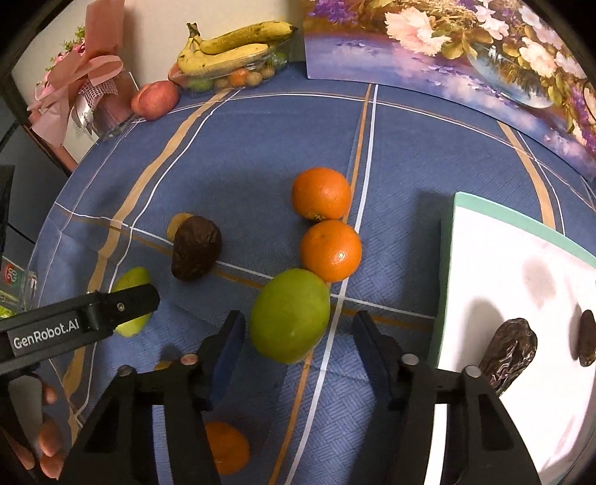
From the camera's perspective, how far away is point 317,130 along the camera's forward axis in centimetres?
19.6

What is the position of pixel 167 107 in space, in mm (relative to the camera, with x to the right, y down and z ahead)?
(-223, -256, 284)

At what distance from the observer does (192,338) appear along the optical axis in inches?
5.31

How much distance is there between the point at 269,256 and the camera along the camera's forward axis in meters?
0.151

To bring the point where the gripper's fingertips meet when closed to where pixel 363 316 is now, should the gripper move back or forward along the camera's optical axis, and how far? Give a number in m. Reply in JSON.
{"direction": "back", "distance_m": 0.028}

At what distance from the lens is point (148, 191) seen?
0.202 m

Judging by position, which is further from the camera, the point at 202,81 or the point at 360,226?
the point at 202,81

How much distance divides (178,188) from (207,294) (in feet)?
0.382

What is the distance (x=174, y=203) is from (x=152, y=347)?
0.127 m

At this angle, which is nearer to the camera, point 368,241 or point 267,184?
point 368,241

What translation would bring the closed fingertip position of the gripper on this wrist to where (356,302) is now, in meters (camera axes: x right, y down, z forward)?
(0.034, -0.009, 0.002)

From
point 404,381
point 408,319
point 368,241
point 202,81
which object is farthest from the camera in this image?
point 202,81

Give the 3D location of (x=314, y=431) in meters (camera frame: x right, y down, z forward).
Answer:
(0.010, 0.100, 0.103)

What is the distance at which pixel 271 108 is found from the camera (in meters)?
0.228

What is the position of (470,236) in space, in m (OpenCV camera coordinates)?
(0.128, -0.015, 0.132)

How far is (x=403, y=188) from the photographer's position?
6.17 inches

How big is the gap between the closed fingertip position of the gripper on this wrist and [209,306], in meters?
0.061

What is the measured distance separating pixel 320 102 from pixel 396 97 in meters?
0.098

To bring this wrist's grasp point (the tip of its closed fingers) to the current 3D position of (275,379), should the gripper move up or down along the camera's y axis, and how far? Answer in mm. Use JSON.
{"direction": "down", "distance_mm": 35}

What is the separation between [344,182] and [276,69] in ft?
0.974

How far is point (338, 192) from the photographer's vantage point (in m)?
0.131

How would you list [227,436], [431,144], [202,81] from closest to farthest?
[227,436], [431,144], [202,81]

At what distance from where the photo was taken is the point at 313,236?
12.4 cm

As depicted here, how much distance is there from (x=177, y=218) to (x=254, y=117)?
152 millimetres

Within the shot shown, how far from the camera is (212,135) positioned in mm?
223

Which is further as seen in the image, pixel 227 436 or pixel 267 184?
pixel 267 184

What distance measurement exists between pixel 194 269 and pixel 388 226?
13.3 cm
